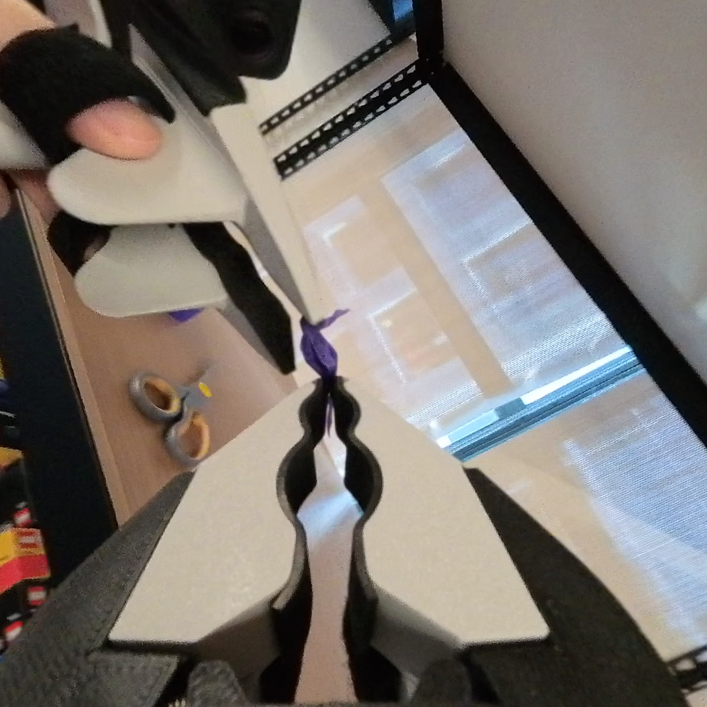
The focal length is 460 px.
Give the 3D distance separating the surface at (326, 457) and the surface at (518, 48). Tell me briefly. Roughly 733 mm.
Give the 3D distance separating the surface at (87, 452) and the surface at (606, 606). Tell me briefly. Roughly 296 mm.
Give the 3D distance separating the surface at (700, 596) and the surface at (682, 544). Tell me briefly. Roughly 75 mm.
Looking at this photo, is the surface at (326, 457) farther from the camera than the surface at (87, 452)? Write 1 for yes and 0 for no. 1
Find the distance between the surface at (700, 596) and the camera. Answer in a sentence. I'd estimate 646 mm.
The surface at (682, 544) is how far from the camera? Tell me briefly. 676 mm, roughly.
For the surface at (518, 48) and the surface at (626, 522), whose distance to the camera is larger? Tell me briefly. The surface at (518, 48).
